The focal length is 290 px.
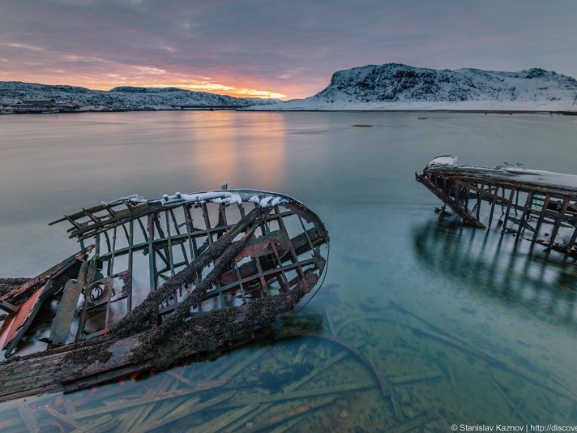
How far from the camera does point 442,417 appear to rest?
6773mm

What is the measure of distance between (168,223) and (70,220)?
293 cm

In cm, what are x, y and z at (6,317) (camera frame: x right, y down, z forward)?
(-905, 323, 910)

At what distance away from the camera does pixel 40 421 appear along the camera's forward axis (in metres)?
6.32

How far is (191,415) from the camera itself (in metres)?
6.60

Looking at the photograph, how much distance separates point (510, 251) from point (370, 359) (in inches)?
417

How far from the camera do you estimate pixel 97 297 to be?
9.70m

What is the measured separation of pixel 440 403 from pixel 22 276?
15679mm

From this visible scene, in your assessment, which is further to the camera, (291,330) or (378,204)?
(378,204)

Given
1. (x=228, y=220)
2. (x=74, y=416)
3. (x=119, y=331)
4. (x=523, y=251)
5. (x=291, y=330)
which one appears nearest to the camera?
(x=74, y=416)

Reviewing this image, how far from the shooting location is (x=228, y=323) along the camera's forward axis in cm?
808

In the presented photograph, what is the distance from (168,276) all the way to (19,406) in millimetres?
6125

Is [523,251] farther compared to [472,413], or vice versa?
[523,251]

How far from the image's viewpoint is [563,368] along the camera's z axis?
8.00 metres

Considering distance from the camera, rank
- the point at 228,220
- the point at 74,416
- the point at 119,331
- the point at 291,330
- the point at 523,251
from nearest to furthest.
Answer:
1. the point at 74,416
2. the point at 119,331
3. the point at 291,330
4. the point at 523,251
5. the point at 228,220

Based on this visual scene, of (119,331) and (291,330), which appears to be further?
(291,330)

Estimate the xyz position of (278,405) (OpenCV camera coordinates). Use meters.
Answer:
(-0.25, 4.51, 6.87)

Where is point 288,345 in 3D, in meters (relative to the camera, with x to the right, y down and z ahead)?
(0.00, 3.85, 8.65)

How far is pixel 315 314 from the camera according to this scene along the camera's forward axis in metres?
9.96

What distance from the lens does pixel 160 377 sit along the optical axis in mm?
7374

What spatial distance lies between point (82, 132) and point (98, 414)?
83.6 m

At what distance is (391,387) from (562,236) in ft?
47.6

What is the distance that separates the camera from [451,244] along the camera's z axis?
15.1m
